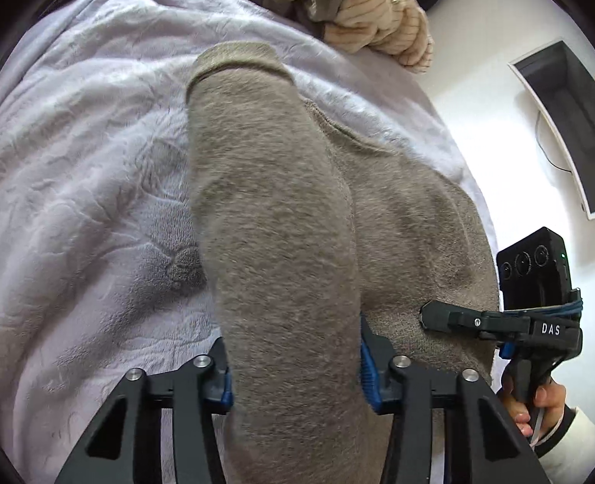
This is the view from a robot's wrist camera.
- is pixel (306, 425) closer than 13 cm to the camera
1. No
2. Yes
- 2
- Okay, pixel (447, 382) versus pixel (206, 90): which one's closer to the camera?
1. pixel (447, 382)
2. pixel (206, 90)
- 1
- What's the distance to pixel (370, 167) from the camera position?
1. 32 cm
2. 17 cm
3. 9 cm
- 2
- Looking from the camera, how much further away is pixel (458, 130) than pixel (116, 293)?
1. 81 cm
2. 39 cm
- 1
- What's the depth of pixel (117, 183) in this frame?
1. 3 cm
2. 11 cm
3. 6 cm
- 2
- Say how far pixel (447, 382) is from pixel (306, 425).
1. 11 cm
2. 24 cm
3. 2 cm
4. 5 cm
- 4
